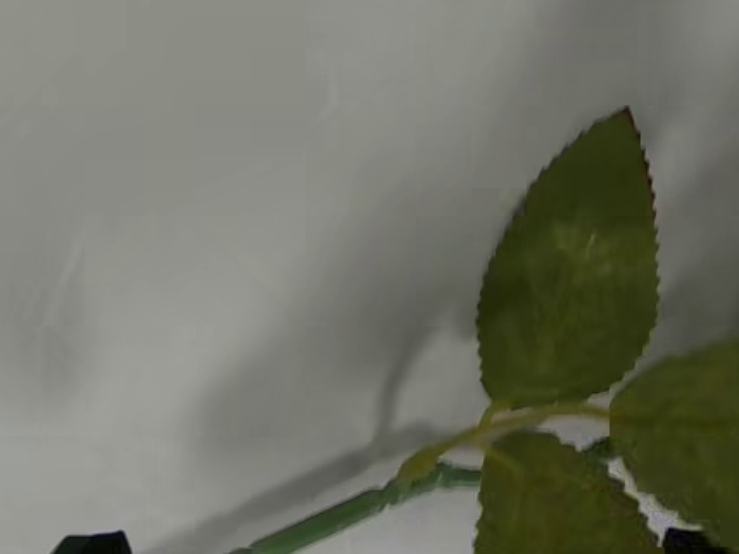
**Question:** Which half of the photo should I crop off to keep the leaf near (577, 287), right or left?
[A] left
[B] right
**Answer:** [A]

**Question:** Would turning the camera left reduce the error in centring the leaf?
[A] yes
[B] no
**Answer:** [B]

